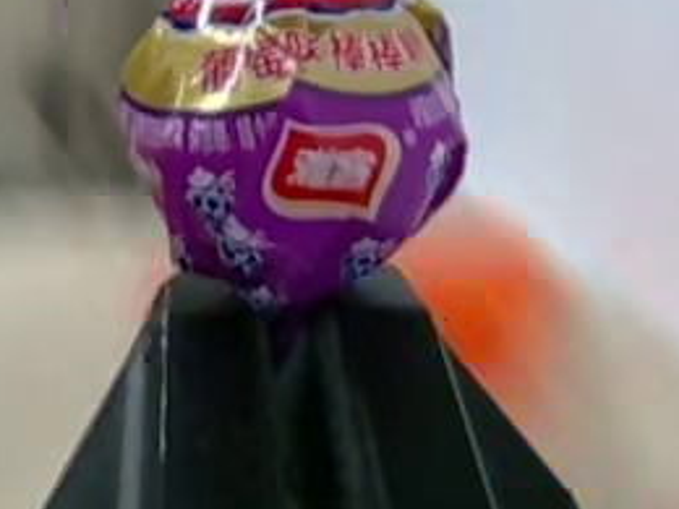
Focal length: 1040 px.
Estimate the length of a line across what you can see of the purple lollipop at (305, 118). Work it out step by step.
Actual span ≈ 2.6 cm
Opposite edges: (153, 182), (449, 58)
Span in the image = √((449 − 153)² + (182 − 58)²) = 321 px
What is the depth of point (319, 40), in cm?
7.9
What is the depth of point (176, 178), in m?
0.079
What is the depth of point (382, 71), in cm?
7.9
